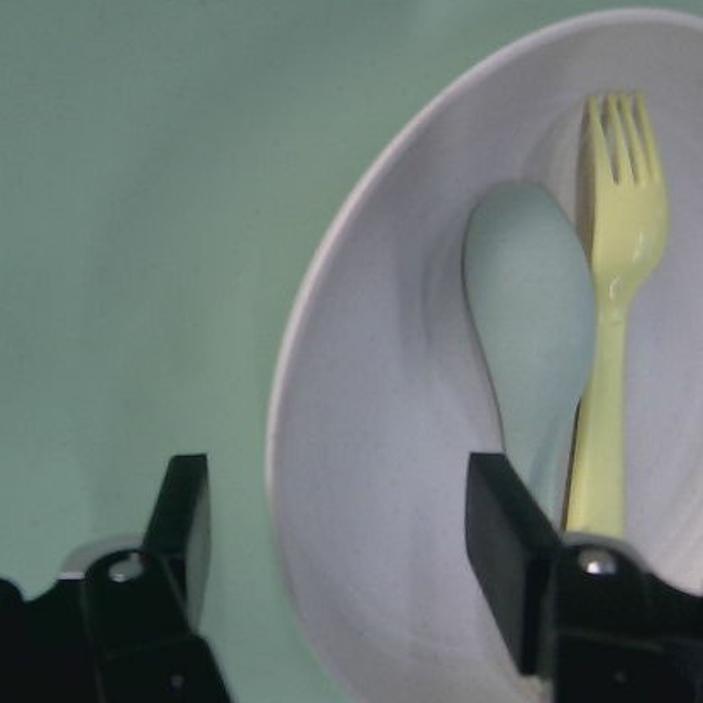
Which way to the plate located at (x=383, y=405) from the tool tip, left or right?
right
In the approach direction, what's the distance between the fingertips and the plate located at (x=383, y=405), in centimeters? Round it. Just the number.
4
